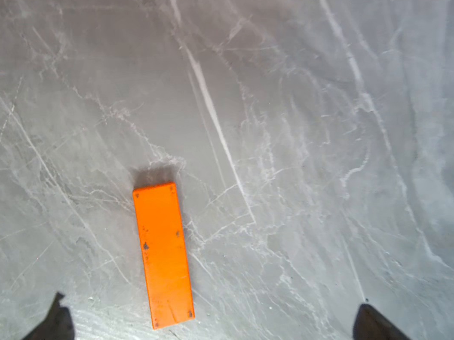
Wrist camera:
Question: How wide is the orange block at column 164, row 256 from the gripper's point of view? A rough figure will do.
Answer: Around 0.03 m.

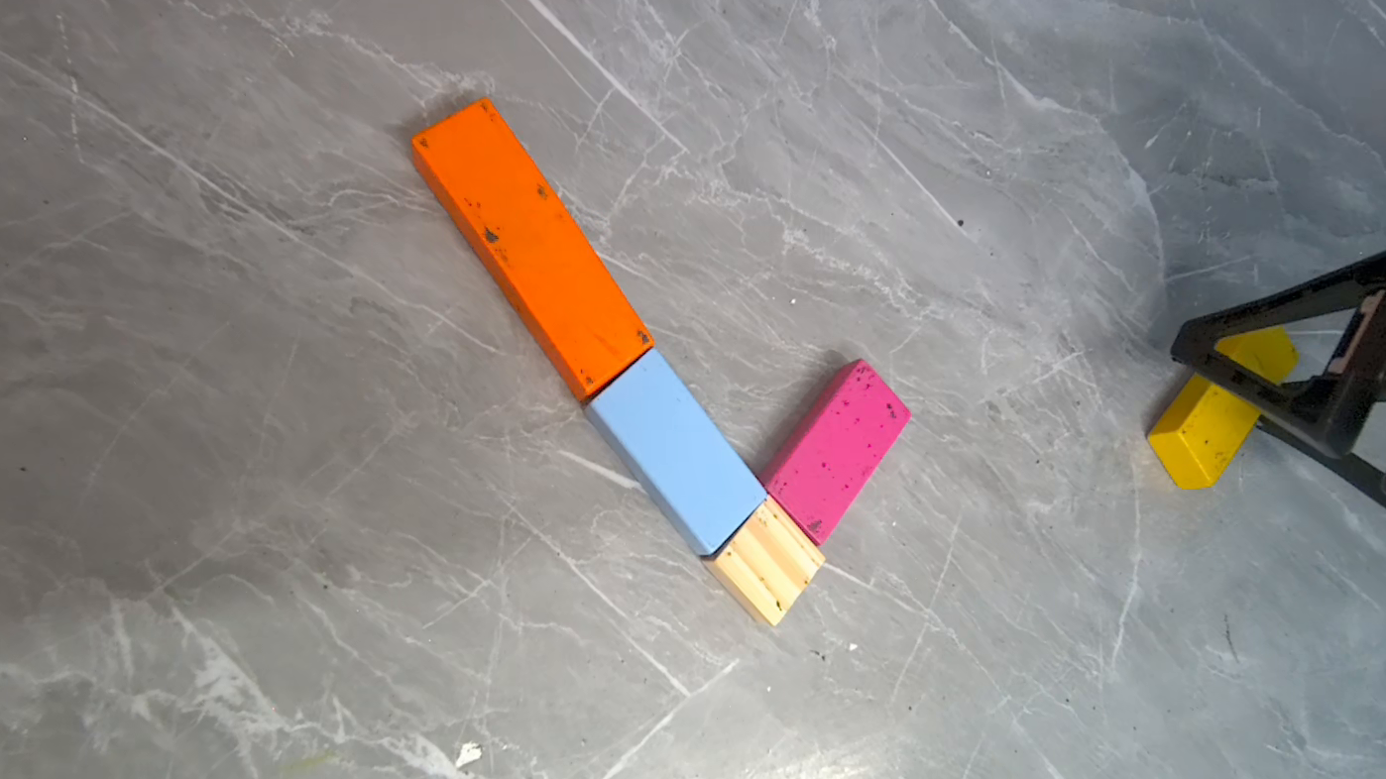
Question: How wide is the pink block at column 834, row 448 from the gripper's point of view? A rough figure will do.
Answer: Around 0.03 m.

